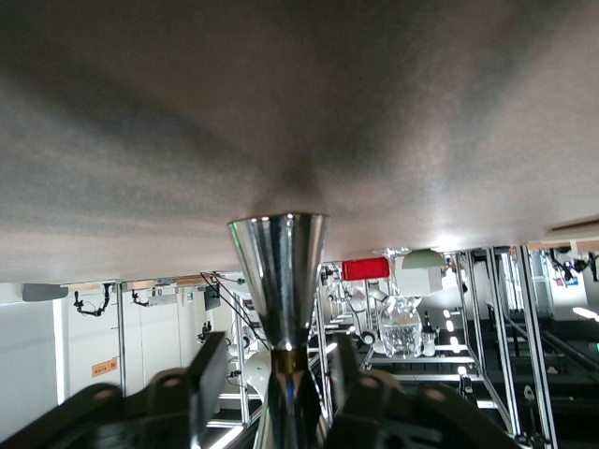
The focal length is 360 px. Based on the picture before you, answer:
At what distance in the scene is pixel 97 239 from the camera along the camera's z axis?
0.491 feet

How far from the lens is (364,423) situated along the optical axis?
0.089 m

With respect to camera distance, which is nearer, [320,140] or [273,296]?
[320,140]

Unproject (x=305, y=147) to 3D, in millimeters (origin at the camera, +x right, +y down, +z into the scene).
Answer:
(1, -13, 59)

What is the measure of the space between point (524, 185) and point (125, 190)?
115 millimetres

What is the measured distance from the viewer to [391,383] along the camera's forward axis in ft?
0.388

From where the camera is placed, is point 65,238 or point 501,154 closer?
point 501,154

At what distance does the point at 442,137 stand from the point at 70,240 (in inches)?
5.76

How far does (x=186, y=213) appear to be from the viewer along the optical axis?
10.8cm

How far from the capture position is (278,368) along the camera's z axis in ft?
0.436

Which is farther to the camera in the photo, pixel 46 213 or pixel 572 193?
pixel 572 193

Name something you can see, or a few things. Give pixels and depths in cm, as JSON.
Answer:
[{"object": "steel jigger", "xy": [278, 280], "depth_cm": 13.1}]

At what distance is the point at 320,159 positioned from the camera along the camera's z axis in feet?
0.218

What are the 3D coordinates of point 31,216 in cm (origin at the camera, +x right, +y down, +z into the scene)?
(-6.8, -0.3, 9.1)

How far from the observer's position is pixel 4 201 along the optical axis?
0.074 meters

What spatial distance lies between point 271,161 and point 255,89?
26mm

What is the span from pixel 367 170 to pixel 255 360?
1.215 meters

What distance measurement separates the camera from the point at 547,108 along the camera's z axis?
0.051 meters
